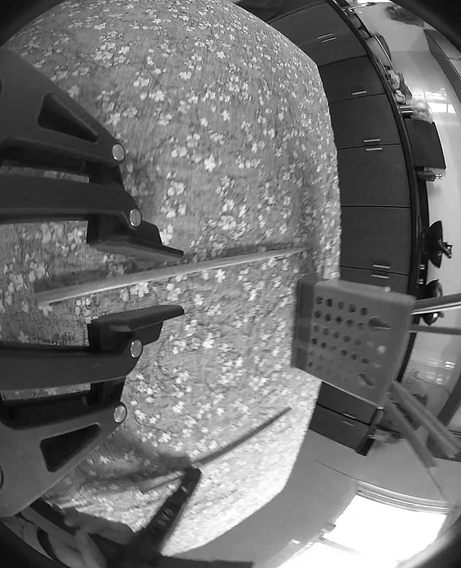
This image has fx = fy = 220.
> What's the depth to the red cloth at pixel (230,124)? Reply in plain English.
It's 156 millimetres away.
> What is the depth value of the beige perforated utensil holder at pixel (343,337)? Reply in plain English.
Somewhere near 214 millimetres.
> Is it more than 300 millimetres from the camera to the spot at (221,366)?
No
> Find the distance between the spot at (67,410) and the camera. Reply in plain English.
45 millimetres.
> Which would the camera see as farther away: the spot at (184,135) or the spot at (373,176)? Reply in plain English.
The spot at (373,176) is further away.
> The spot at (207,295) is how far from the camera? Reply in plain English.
Roughly 172 millimetres from the viewpoint.
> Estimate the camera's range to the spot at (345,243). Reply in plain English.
Its depth is about 1190 millimetres.
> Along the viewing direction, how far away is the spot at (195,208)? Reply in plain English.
Somewhere near 152 millimetres.
